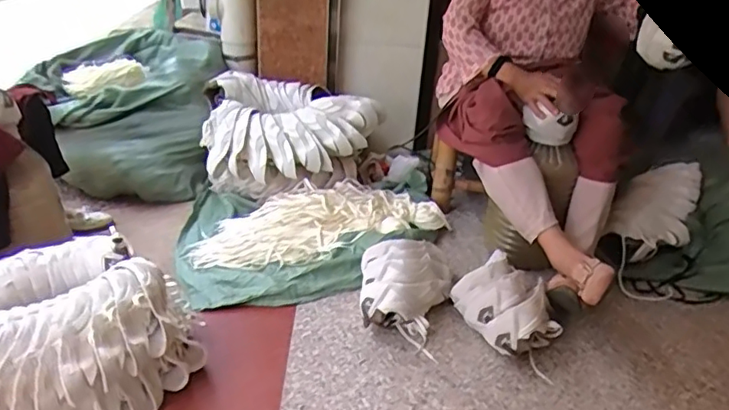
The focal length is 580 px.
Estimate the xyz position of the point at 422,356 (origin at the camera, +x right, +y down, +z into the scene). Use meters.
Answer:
(0.120, 0.316, 1.211)

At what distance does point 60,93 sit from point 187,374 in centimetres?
132.7

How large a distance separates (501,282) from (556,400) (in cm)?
24.8

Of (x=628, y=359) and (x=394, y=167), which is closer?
(x=628, y=359)

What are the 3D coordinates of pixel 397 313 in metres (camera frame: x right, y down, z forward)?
(0.069, 0.225, 1.212)

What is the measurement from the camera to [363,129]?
1.545 meters

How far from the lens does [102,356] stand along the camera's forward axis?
3.115ft

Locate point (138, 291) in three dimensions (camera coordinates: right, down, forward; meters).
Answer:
(-0.392, 0.150, 1.015)

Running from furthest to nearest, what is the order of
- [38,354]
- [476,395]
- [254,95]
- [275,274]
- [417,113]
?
[417,113] → [254,95] → [275,274] → [476,395] → [38,354]

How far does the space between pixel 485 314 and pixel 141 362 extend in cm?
66.9

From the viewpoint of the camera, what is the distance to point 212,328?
1.249m

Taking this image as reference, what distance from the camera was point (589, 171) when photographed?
1.329m

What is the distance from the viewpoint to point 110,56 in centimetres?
191.4

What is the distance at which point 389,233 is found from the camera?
148.6 centimetres

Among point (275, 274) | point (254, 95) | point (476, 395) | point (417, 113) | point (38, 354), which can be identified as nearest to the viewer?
point (38, 354)

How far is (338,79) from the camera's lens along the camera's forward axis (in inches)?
68.16

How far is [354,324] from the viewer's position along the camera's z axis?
1284 mm

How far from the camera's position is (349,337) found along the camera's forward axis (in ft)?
4.107

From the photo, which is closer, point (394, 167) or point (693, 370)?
point (693, 370)

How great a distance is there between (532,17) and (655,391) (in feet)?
2.963

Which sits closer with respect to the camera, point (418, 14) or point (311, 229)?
point (311, 229)

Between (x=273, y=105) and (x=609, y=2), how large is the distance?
94.7 centimetres

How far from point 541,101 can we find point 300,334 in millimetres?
735
